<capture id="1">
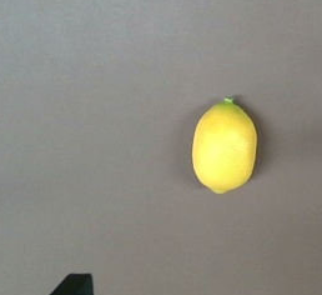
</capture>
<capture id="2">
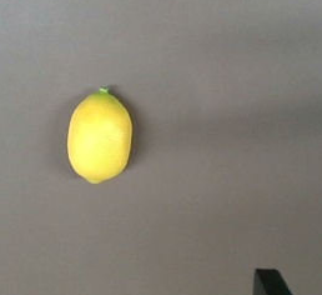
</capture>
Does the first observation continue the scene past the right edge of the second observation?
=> no
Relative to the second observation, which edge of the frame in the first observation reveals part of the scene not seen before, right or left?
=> left
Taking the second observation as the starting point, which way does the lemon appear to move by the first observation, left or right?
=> right
